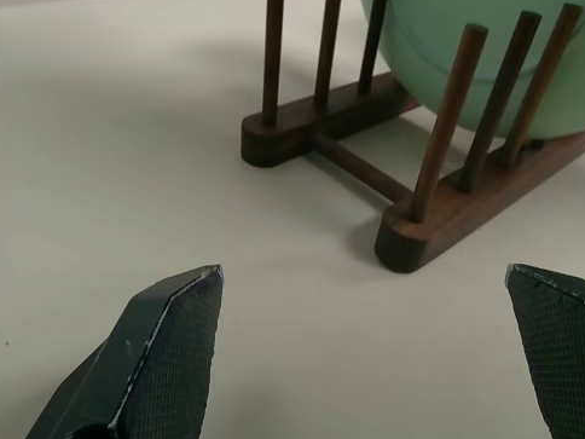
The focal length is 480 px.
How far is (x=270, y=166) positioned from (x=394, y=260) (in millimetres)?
90

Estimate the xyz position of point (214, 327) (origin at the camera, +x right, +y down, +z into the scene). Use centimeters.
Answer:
(-1.6, 2.3, 10.1)

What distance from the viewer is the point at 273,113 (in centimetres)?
24.2

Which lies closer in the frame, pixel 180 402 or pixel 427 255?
pixel 180 402

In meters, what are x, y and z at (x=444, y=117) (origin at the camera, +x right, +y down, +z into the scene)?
(0.055, -0.037, 0.171)

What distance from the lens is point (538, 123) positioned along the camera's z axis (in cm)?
23.7

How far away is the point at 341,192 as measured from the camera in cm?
23.7

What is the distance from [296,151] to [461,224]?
0.314 ft

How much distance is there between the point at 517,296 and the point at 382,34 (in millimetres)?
212

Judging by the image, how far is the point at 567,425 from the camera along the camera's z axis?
7.6 centimetres

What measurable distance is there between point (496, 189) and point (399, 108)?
0.108 m

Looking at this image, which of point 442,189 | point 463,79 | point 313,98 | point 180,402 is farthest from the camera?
point 313,98

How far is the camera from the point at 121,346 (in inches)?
2.66

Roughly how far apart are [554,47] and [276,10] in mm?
120

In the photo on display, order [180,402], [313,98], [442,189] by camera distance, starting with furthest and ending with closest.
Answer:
[313,98], [442,189], [180,402]

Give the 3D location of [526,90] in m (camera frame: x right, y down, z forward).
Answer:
(0.110, -0.061, 0.219)

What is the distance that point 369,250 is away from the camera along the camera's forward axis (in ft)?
0.676

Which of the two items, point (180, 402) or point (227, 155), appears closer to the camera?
point (180, 402)

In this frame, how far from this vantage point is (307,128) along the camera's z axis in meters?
0.253

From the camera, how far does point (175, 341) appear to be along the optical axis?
76 mm

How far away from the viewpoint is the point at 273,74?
0.233 m

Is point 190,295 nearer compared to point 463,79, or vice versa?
point 190,295

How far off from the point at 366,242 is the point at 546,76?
10.6cm
